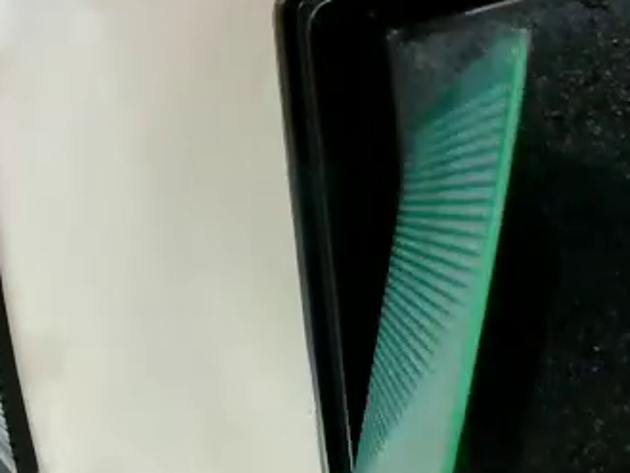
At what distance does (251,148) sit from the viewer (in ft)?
0.81

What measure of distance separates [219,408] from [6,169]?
0.39 metres

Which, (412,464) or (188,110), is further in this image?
(188,110)

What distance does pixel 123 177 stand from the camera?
35.1 centimetres

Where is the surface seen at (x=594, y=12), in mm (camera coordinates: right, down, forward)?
(57, -48, 130)

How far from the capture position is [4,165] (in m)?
0.58

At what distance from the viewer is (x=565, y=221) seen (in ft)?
0.46

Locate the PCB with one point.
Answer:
(435, 357)

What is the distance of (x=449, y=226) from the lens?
131mm

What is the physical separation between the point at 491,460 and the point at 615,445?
0.04m

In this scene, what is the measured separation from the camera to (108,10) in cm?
34.5

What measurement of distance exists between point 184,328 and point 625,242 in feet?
0.74

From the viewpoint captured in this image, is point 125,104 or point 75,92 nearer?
point 125,104

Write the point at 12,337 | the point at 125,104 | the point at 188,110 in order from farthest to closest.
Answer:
the point at 12,337 → the point at 125,104 → the point at 188,110

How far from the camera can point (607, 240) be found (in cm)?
13.3

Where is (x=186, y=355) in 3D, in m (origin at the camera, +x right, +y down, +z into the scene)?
(-0.060, 0.055, 0.315)

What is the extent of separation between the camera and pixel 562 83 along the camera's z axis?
139 millimetres

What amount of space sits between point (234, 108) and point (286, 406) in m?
0.11
